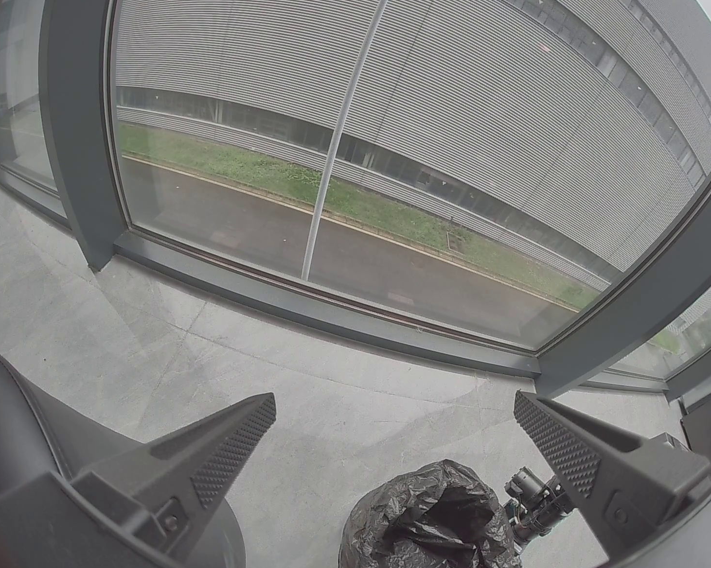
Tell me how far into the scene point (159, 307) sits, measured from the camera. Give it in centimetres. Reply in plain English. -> The depth of point (159, 307) is 54.6 cm.
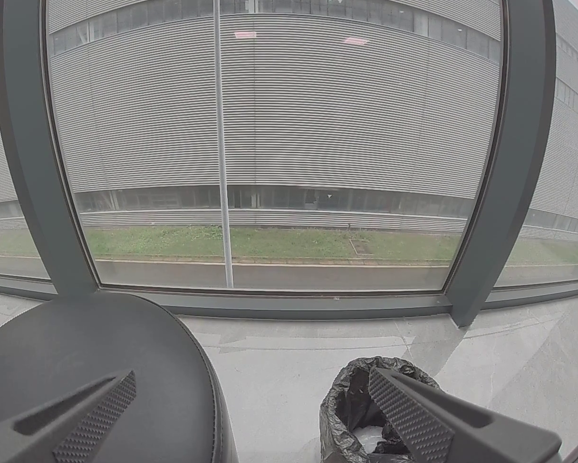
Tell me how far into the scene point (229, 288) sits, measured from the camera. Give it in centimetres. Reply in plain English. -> The depth of point (229, 288) is 82.6 cm.
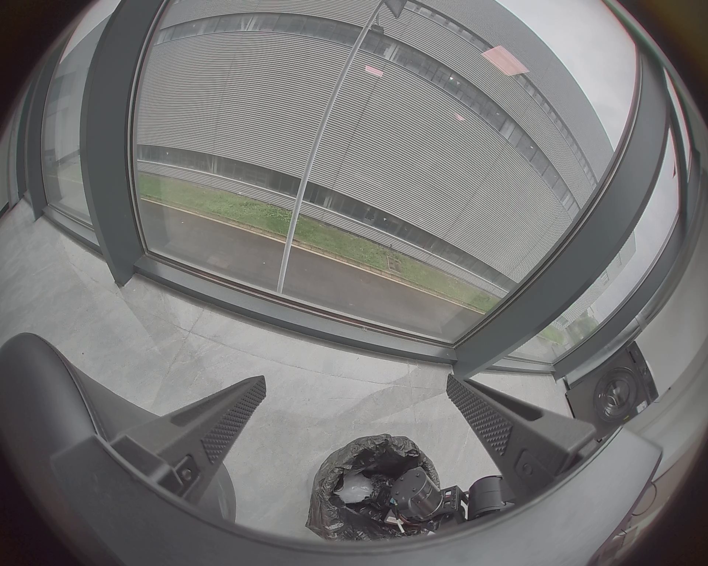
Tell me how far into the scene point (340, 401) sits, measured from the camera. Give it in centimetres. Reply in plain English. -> The depth of point (340, 401) is 51.5 cm.
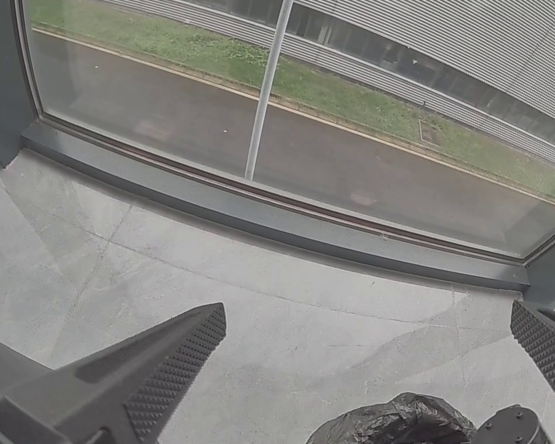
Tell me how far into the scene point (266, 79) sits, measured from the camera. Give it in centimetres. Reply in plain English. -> The depth of point (266, 79) is 47.0 cm.
